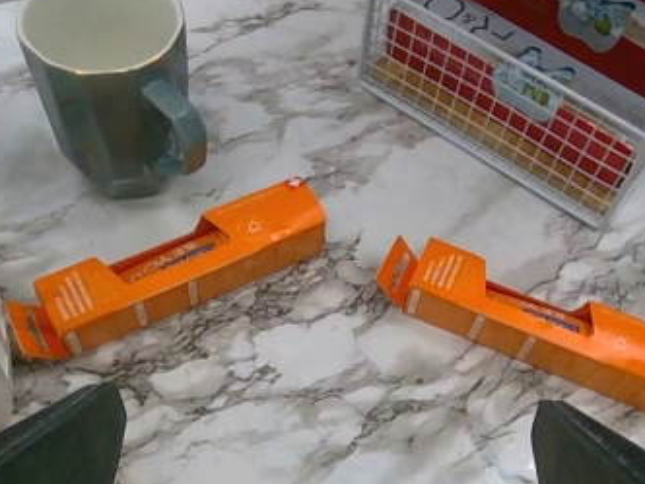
If you want to line up with the grey-green mug at <101, 30>, is it a left or a right move? Answer: Left.
Figure out the distance from the fingertips to the orange box at <638, 362>. Use millimeters. Answer: Approx. 301 mm.
In the direction the fingers point, how far is the grey-green mug at <101, 30> ahead of the jaws (millimeters)? Answer: Approx. 301 mm.
